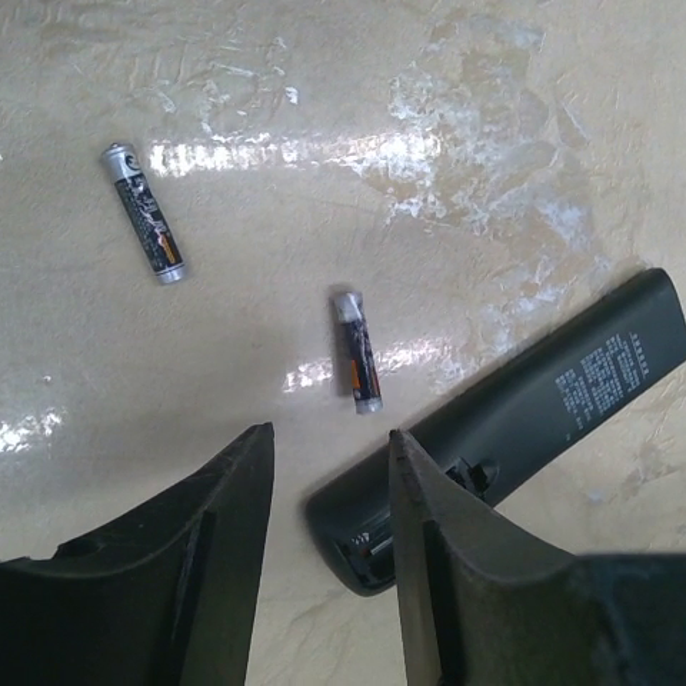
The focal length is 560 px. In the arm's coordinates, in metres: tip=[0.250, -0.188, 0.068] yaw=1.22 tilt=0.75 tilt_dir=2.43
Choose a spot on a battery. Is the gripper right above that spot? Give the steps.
Battery: at (120, 160)
Where the gripper would land: (286, 392)
Gap right in the picture: about -0.051 m
Gap up in the picture: about 0.075 m
Picture right, in the arm's axes = (cos(yaw), sin(yaw)) = (cos(1.22), sin(1.22)) = (0.344, 0.939)
Picture up, in the arm's axes = (-sin(yaw), cos(yaw)) = (-0.939, 0.344)
Move = gap right * picture right + gap up * picture up = -0.051 * (0.344, 0.939) + 0.075 * (-0.939, 0.344) = (-0.088, -0.022) m
Goal = tip + move = (0.250, -0.188) + (-0.088, -0.022) = (0.162, -0.210) m
Length of the move = sqrt((-0.088)^2 + (-0.022)^2) = 0.091 m
Lined up (within 0.02 m)? 0.091 >= 0.02, so no
